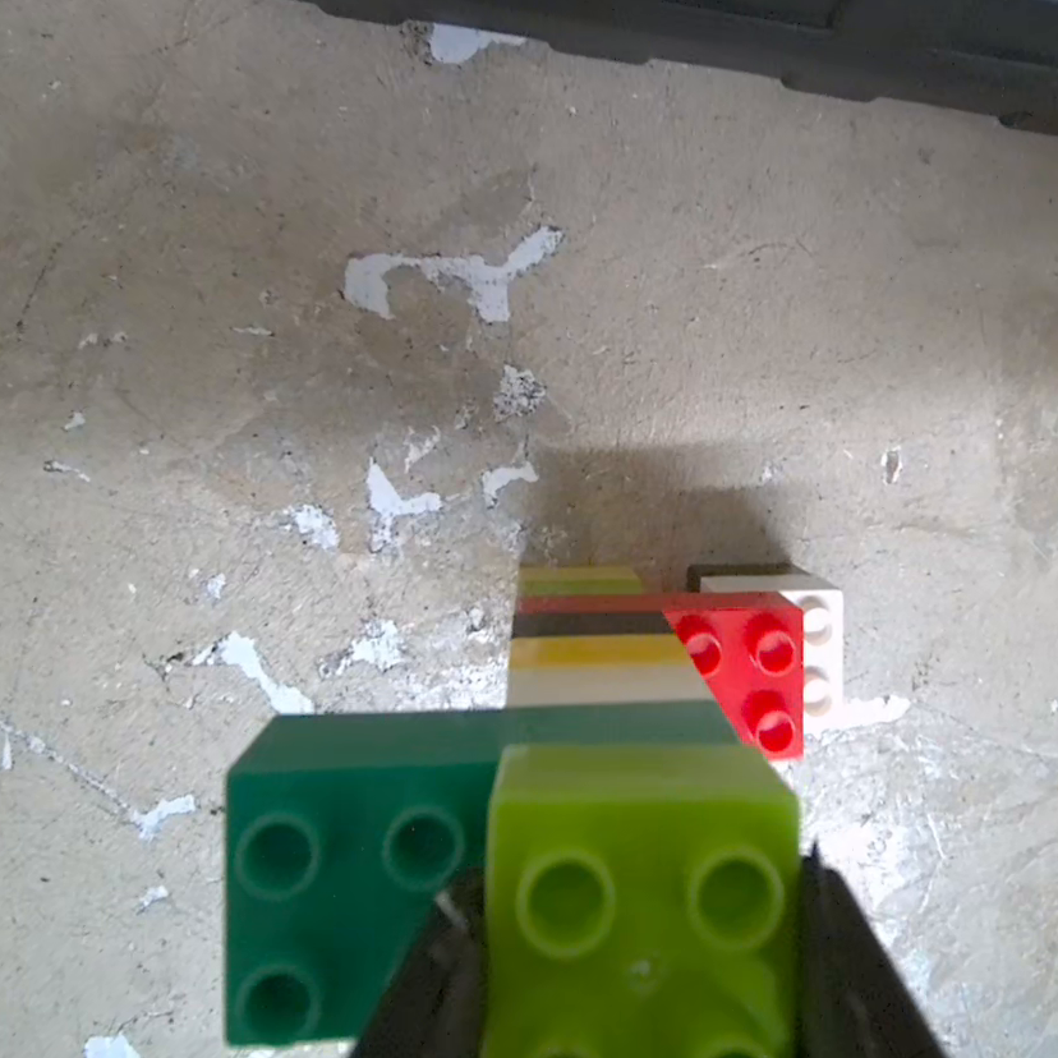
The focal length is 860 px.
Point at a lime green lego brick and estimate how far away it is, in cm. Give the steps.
Position in the image: (639, 1025)
Edges: (488, 945), (795, 951)
Size in the image = sqrt((795 - 488)^2 + (951 - 945)^2) = 307 px
True size: about 2.9 cm
Depth = focal length * true size / size in the image = 860 * 2.9 / 307 = 8.1 cm
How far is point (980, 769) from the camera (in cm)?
25.6
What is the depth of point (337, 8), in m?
0.225
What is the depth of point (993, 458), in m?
0.259
